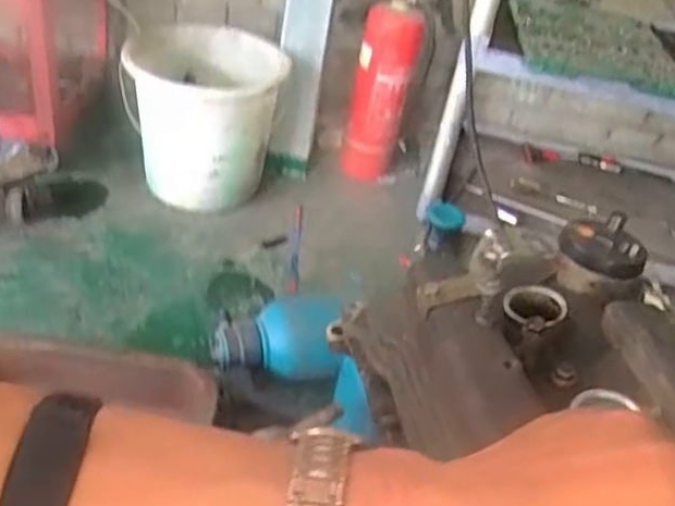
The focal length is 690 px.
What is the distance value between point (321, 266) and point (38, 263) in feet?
1.764

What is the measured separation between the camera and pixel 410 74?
61.71 inches

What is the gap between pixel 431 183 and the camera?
4.440 ft

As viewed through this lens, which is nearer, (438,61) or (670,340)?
(670,340)

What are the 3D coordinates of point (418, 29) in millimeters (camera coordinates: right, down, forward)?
(169, -468, 1446)

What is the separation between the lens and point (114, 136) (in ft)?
4.699

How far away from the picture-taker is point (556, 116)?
1.789m

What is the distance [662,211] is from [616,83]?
417 millimetres

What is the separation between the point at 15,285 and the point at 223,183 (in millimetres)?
441

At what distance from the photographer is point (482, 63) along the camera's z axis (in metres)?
1.198

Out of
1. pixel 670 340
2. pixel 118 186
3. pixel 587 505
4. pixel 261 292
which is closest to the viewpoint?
pixel 587 505

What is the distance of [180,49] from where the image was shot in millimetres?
1499

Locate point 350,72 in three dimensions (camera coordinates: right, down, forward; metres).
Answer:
(0.031, -0.462, 1.757)

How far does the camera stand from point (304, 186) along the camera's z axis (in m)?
1.658

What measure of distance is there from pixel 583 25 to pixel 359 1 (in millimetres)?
506

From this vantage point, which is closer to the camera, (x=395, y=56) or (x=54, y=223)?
(x=54, y=223)

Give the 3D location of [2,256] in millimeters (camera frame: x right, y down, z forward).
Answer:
(-626, 6, 1263)

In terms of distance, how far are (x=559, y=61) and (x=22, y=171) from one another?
99.8 cm

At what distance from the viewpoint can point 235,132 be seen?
1276 millimetres

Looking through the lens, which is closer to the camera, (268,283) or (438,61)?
(268,283)

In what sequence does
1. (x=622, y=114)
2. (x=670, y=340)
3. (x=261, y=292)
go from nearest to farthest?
(x=670, y=340), (x=261, y=292), (x=622, y=114)

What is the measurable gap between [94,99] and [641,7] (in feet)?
3.984

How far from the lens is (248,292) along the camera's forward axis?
1305 millimetres
